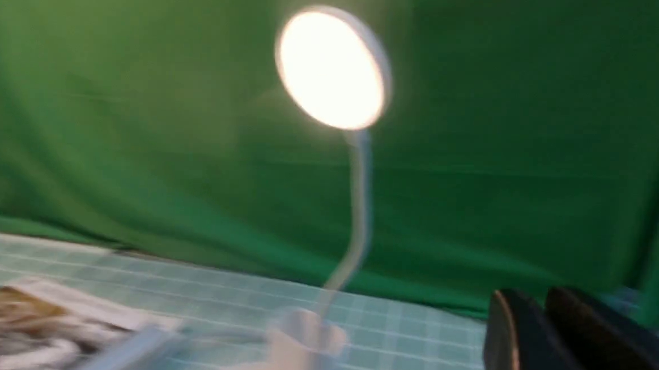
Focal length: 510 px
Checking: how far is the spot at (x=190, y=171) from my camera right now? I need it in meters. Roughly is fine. 0.69 m from the camera.
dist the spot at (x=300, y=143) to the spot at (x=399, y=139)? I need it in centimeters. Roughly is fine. approx 12 cm
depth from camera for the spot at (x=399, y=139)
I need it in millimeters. Maybe 621 mm.
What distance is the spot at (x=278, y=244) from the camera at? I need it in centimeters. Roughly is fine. Approximately 69 cm.
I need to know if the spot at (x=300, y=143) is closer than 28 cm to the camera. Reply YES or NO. NO.
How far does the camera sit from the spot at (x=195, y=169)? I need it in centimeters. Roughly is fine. It's 69 cm away.
